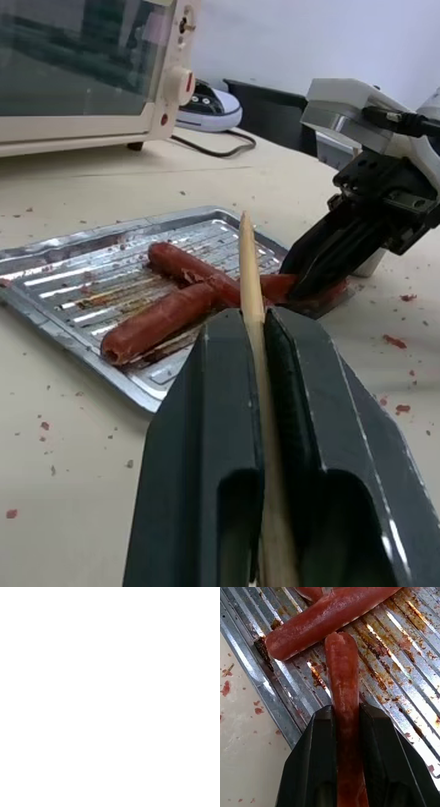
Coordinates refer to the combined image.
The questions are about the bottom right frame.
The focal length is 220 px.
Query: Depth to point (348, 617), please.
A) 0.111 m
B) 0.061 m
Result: A) 0.111 m
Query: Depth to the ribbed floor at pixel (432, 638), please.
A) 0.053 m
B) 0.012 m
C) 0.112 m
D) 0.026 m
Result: C) 0.112 m
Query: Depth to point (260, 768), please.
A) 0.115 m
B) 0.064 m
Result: A) 0.115 m
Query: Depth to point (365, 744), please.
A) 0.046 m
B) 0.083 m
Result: B) 0.083 m
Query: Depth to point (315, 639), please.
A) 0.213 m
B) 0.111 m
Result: B) 0.111 m
